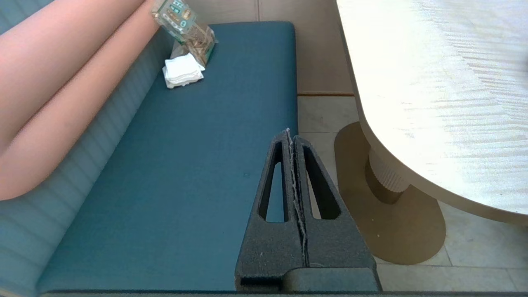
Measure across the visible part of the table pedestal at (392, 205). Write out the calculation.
Actual size ≈ 76.3 cm
Edges: (349, 125), (422, 261)
Size in the image = √((422 − 349)² + (261 − 125)²) = 154 px
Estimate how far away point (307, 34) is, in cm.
150.5
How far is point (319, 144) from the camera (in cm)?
152.2
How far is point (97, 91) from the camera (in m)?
0.701
